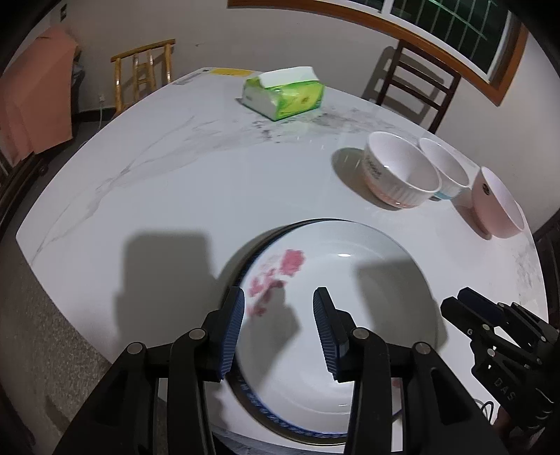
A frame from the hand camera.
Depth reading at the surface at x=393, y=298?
Looks like 177 mm.
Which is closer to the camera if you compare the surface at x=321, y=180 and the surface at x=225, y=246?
The surface at x=225, y=246 is nearer the lens.
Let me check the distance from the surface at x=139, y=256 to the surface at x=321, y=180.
Around 230 mm, point to point.
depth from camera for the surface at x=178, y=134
It's about 292 mm away.
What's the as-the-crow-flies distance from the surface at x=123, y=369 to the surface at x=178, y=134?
About 339 mm.
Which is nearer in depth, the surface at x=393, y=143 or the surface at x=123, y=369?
The surface at x=123, y=369 is closest.
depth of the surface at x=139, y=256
It's about 183 mm away.
